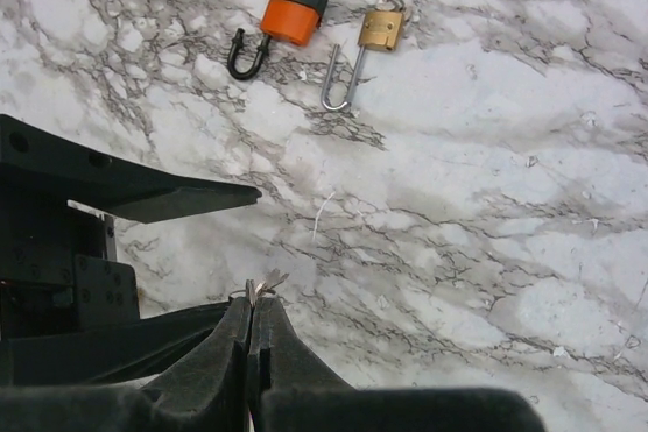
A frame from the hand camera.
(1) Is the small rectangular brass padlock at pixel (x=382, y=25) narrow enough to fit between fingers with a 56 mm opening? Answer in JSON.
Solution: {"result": true}
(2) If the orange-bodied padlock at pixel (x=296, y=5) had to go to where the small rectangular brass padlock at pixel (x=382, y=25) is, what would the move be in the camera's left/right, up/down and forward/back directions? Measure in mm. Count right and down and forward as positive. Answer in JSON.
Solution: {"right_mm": 64, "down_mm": 21, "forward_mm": -12}
